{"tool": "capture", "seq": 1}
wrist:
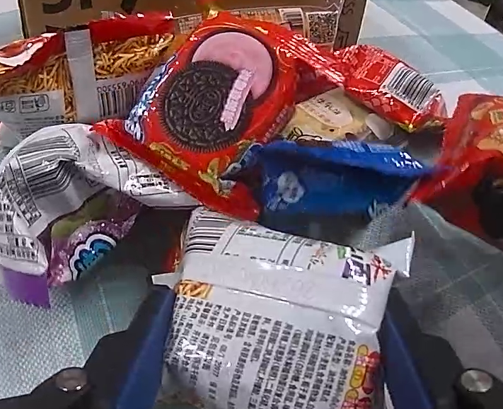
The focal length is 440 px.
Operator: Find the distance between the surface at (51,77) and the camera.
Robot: Around 14.2 cm
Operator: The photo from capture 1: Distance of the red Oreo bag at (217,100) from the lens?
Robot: Around 14.1 cm
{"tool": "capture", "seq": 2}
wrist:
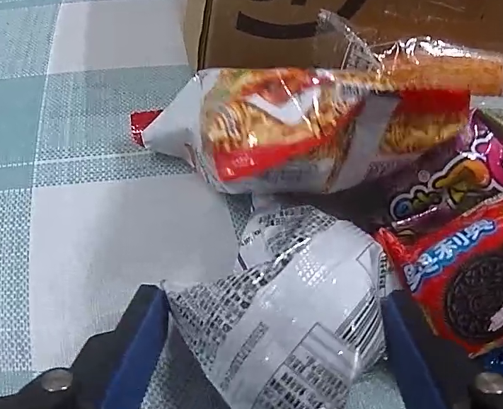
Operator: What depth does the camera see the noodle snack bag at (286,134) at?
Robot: Around 12.3 cm
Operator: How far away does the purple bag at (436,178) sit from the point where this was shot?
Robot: Around 13.4 cm
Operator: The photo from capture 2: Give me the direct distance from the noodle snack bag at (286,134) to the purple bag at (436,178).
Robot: Around 5.3 cm
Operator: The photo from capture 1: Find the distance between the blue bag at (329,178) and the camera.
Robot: Around 14.4 cm
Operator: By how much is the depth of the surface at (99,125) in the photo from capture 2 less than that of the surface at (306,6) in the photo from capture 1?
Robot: 5.1 cm
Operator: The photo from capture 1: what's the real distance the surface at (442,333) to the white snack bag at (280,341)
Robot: Around 9.0 cm
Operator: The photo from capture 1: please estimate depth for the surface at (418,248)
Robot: Around 18.6 cm
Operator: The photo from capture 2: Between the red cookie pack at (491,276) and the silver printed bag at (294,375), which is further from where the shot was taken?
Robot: The red cookie pack
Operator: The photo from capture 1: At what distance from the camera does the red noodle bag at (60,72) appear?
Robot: Around 14.3 cm
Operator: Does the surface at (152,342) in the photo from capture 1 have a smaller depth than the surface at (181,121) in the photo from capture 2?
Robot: Yes
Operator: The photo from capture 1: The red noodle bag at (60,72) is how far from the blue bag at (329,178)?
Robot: Around 10.4 cm
